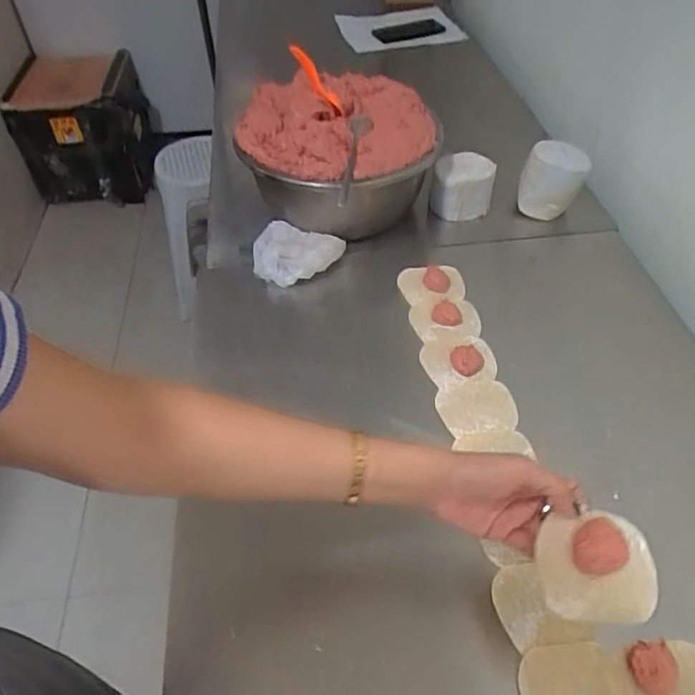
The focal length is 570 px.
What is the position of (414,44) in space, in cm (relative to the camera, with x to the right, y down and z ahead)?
(13.9, -63.1, 118.3)

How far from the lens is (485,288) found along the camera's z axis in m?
0.796

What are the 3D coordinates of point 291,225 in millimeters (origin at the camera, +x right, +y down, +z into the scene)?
(-82, -177, 825)

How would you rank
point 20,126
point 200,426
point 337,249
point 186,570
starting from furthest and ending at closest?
point 20,126 → point 337,249 → point 186,570 → point 200,426

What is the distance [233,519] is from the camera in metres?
0.506

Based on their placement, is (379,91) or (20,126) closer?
(379,91)

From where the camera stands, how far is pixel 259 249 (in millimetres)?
813

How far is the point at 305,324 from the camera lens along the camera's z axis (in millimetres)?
758

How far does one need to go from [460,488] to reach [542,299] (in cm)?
43.0

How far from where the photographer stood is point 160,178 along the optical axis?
1.707 meters

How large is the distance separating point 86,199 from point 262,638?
2252 mm

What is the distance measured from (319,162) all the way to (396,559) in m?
0.488

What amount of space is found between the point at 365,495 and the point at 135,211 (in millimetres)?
2162

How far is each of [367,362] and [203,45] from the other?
2.407 metres

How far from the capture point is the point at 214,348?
75.1 centimetres

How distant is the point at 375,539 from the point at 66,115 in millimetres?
2137

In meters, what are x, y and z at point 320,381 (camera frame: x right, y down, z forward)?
(-0.032, 0.040, 0.675)

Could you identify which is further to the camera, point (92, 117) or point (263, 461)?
point (92, 117)

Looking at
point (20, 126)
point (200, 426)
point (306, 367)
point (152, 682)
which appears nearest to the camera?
point (200, 426)

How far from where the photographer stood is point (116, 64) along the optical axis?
225.0 centimetres

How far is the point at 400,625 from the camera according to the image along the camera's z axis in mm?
512

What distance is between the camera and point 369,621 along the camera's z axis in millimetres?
514

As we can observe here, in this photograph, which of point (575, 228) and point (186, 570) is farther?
point (575, 228)
